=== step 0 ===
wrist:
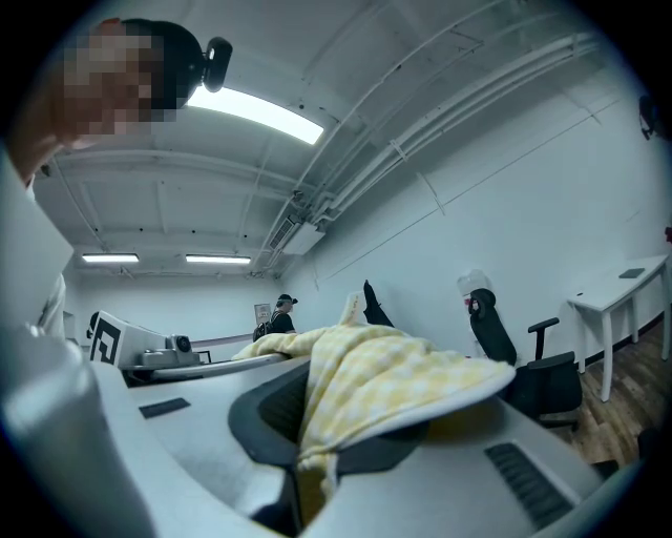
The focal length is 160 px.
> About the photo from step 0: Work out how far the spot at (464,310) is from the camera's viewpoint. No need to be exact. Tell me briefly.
1.3 m from the camera.
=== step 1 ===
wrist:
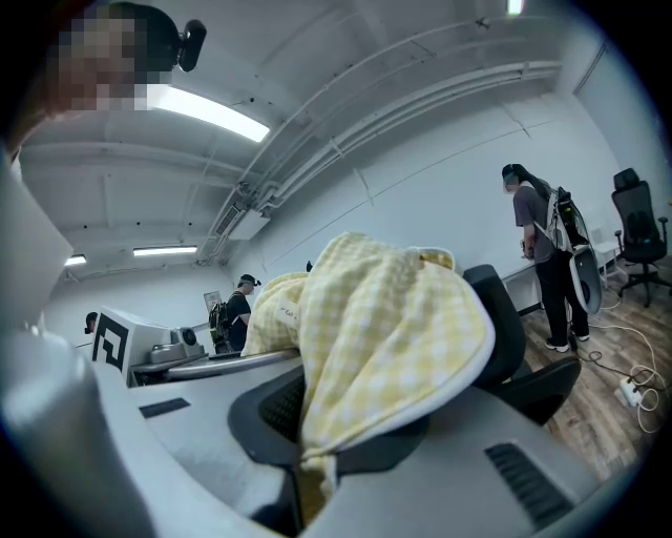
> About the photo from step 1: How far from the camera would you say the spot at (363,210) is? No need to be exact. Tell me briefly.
Maybe 2.0 m.
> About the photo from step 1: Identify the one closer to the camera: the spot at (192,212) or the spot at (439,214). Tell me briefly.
Should be the spot at (439,214).
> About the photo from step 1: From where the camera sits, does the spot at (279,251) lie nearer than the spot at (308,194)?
Nope
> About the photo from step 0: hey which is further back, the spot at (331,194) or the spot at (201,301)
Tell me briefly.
Probably the spot at (201,301).
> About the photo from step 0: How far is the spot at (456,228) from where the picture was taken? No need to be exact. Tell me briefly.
About 1.4 m from the camera.
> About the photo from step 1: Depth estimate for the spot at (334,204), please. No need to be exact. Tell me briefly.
2.2 m or so.
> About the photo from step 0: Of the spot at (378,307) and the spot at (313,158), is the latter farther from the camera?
Nope
